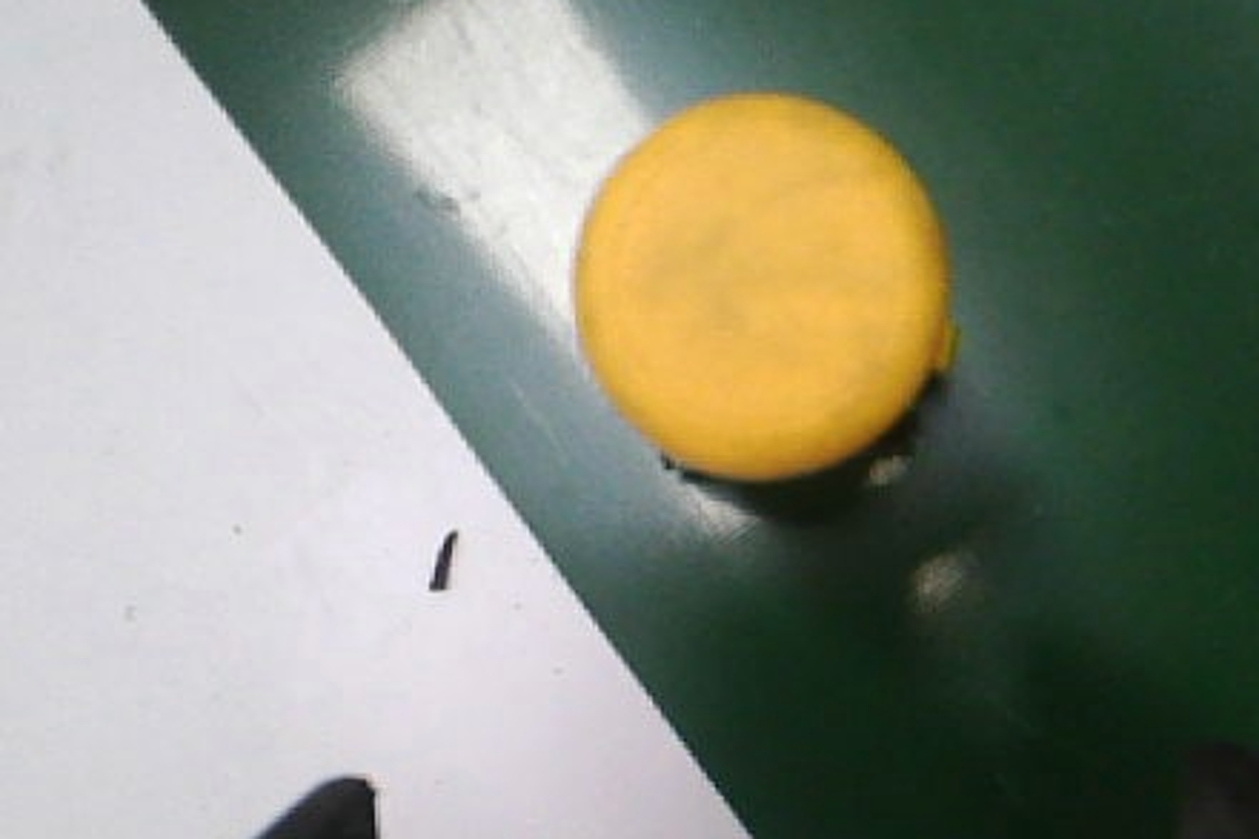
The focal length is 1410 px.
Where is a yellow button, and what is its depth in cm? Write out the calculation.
Position in the image: (762, 270)
Edges: (630, 153), (898, 420)
Size in the image = √((898 − 630)² + (420 − 153)²) = 378 px
Real size ≈ 3.7 cm
Depth = focal length × real size ÷ size in the image = 1410 × 3.7 ÷ 378 = 13.8 cm
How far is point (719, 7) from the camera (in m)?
0.213
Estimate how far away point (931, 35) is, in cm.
21.2
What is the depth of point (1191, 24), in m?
0.209
